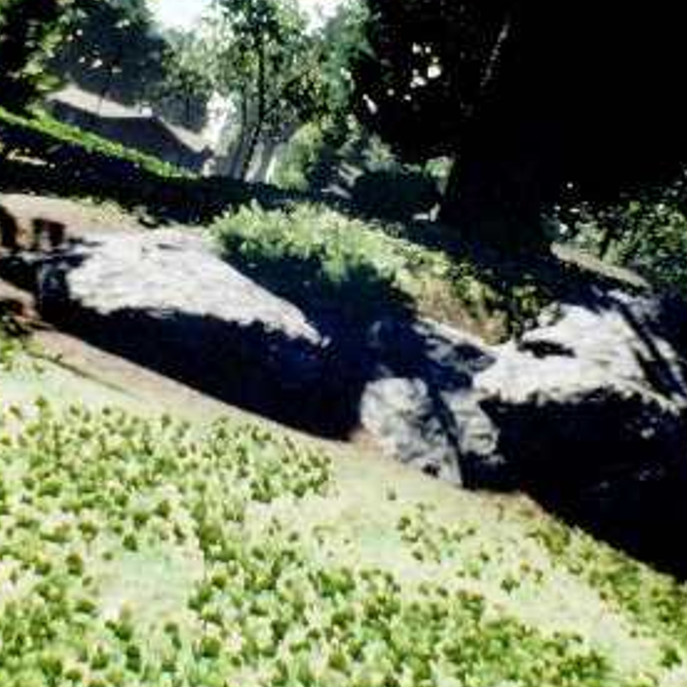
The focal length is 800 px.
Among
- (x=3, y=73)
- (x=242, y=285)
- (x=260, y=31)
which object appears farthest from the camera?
(x=3, y=73)

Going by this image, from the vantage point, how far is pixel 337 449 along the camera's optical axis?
9.09 m

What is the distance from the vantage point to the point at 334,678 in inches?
186

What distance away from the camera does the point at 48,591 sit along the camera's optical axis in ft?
14.3

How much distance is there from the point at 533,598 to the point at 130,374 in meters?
4.44

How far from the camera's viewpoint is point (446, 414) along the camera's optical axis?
1009 centimetres

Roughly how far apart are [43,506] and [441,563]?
3.45m

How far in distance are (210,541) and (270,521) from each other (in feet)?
2.83

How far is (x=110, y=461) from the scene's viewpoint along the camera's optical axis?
6.12m

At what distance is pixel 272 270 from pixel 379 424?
8.73 feet

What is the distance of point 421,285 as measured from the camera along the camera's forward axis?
12255 millimetres

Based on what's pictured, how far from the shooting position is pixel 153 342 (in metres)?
9.35

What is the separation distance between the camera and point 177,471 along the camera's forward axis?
20.6 feet

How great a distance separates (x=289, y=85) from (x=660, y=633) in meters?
58.6

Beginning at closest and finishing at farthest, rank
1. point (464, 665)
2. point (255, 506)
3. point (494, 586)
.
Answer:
point (464, 665)
point (255, 506)
point (494, 586)

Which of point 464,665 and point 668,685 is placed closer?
point 464,665

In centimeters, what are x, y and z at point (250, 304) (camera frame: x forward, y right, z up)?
(993, -119, 53)

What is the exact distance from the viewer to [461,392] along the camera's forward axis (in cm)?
1060

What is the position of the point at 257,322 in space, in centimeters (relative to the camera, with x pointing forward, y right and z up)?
(957, -106, 31)

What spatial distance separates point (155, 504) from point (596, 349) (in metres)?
7.22

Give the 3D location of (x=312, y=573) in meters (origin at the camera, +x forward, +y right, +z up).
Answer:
(5.77, -0.24, -1.50)

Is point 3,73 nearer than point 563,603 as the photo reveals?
No

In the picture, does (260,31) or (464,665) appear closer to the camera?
(464,665)
